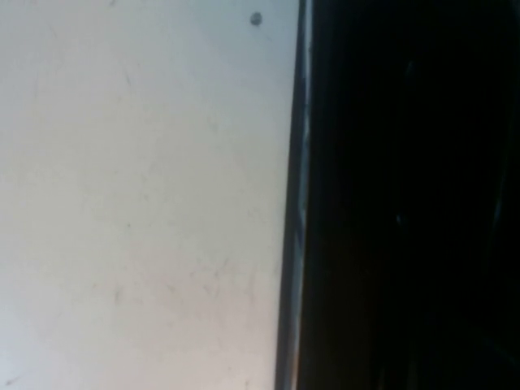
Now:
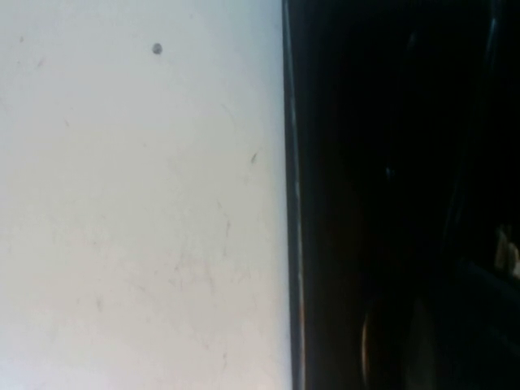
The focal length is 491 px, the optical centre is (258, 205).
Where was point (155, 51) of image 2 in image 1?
[253, 21]
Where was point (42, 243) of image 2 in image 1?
[67, 213]
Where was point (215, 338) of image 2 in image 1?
[242, 360]
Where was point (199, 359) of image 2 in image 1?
[218, 379]
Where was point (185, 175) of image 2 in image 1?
[252, 172]
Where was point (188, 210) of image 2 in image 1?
[246, 212]
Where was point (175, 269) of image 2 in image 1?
[215, 275]
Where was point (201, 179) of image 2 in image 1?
[269, 181]
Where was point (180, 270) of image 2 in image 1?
[220, 278]
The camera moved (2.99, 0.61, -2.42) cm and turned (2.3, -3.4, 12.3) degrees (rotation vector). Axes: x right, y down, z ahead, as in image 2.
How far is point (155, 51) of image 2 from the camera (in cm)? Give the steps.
Same point in image 1: (253, 21)
Lens distortion: small
Without the rotation = (253, 21) rotated by (-2.3, 3.4, -12.3) degrees = (245, 45)
Shift in x = 245 − 155 = 90 px
Pixels from centre = 245 − 258 = -13 px
Depth = (focal length × move right − pixels from centre × move ahead) / shift = (491 × 2.99 − (-13) × (-2.42)) / 90 = (1468.09 − 31.46) / 90 = 1436.63 / 90 = 16.0 cm
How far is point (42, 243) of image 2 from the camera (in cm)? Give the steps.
Same point in image 1: (67, 213)
Lens distortion: small
Without the rotation = (67, 213) rotated by (-2.3, 3.4, -12.3) degrees = (107, 269)
Shift in x = 107 − 42 = 65 px
Pixels from centre = 107 − 258 = -151 px
Depth = (focal length × move right − pixels from centre × move ahead) / shift = (491 × 2.99 − (-151) × (-2.42)) / 65 = (1468.09 − 365.42) / 65 = 1102.67 / 65 = 17.0 cm
